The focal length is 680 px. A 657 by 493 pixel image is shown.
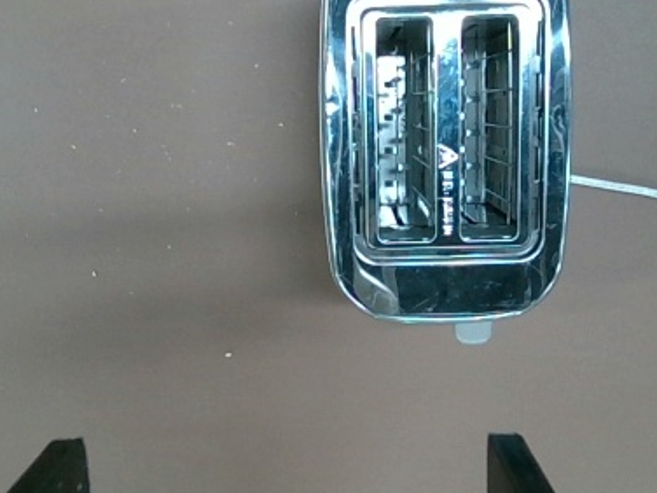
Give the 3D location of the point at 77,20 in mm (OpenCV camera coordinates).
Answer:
(-219, -197, 577)

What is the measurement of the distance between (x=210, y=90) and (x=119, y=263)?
0.585 feet

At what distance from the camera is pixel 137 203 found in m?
0.608

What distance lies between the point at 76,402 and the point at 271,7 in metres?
0.407

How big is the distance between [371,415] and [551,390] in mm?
169

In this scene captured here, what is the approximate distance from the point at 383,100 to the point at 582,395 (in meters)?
0.376

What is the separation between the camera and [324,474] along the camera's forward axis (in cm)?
65.7

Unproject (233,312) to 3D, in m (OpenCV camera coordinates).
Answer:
(-0.087, 0.059, 0.627)

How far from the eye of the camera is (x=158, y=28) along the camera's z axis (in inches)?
22.72

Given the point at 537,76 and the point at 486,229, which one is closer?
the point at 537,76

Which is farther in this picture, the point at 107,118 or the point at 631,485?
the point at 631,485

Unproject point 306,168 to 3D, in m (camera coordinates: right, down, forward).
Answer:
(-0.019, -0.069, 0.599)

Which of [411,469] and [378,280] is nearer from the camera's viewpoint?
[378,280]

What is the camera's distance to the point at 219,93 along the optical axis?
58.7 cm

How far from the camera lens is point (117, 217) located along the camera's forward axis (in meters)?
0.611

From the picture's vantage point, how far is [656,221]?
60.0 centimetres

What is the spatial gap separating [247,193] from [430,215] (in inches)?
8.84

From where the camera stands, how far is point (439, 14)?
1.305ft

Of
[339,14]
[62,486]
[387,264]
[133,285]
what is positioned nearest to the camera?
[62,486]

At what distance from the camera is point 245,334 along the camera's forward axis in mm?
631

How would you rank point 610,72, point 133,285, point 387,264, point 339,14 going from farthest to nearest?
1. point 133,285
2. point 610,72
3. point 387,264
4. point 339,14

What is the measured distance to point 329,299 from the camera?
623mm

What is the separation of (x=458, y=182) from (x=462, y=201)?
1.3cm
